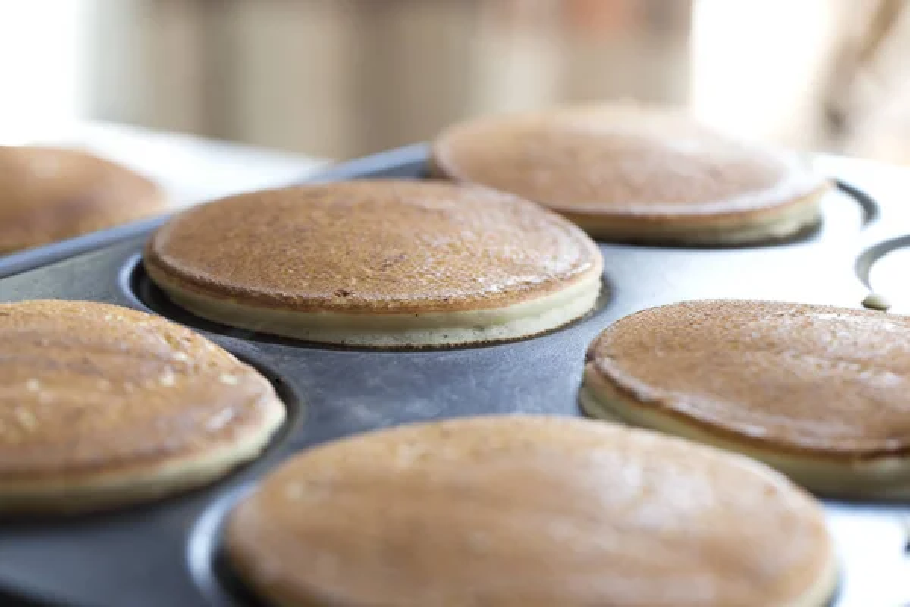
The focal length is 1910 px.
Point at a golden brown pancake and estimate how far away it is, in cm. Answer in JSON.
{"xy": [381, 263], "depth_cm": 40.7}
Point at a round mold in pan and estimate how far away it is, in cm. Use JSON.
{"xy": [179, 314], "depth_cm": 40.7}
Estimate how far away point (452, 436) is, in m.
0.329
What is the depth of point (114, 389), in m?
0.342
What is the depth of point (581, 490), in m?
0.310
